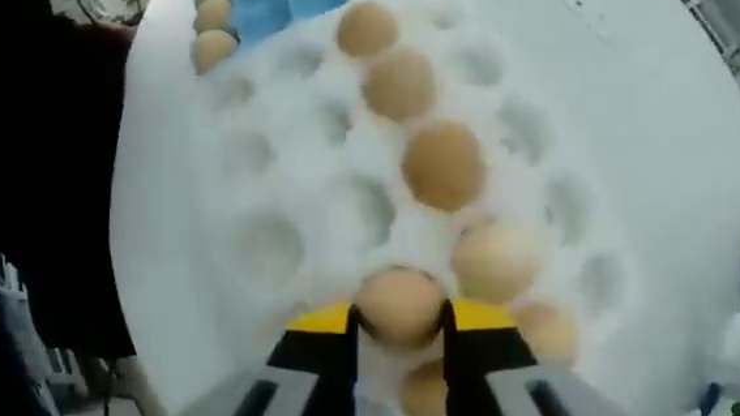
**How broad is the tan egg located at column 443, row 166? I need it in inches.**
1.5 in or so.

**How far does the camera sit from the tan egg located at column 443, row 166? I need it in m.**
The tan egg located at column 443, row 166 sits about 0.123 m away.

